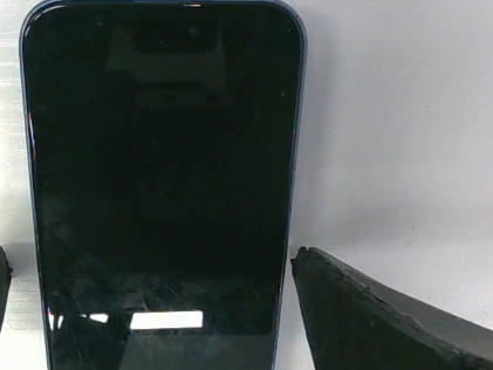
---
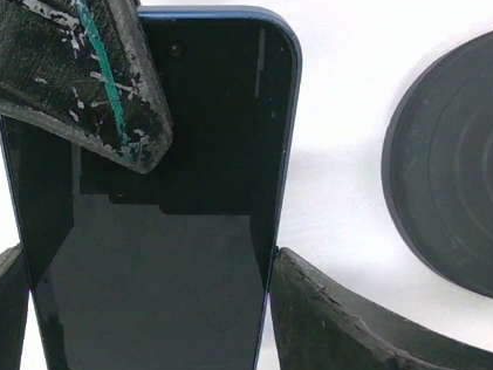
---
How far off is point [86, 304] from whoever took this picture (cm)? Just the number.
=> 14.0
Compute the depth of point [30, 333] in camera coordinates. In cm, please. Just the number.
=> 22.8
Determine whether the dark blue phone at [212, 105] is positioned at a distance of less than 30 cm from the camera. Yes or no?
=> yes
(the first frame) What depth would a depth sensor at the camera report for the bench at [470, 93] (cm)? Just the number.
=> 15.4
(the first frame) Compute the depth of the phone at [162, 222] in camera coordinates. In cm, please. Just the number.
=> 13.9
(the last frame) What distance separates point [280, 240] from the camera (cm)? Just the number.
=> 23.2
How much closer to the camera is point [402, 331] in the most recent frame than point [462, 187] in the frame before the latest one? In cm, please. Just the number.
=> 7.4
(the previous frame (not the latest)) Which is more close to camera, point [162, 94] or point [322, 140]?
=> point [162, 94]
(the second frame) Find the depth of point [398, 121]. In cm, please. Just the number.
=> 22.3
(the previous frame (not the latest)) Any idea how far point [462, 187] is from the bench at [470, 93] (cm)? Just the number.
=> 2.8
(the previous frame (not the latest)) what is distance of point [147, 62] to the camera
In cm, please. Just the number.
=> 12.4
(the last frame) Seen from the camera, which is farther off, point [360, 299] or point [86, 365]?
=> point [86, 365]
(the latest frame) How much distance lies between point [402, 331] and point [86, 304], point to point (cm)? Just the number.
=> 8.8
